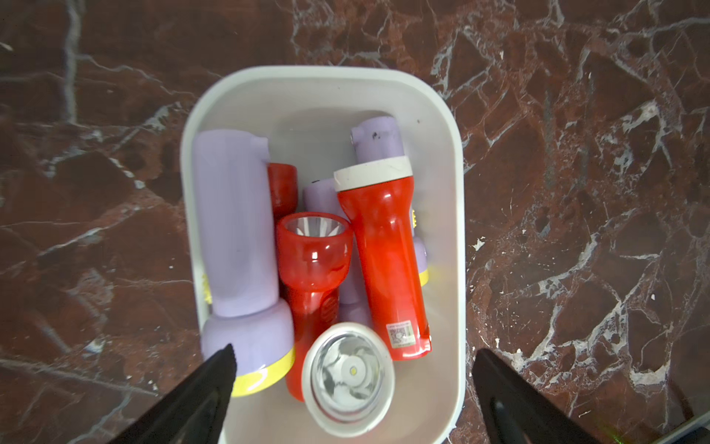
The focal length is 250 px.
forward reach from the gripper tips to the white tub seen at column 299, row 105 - 0.122 m
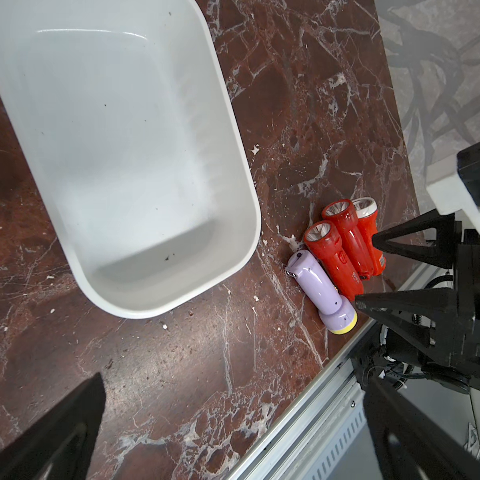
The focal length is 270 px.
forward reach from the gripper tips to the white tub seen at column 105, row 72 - 0.223 m
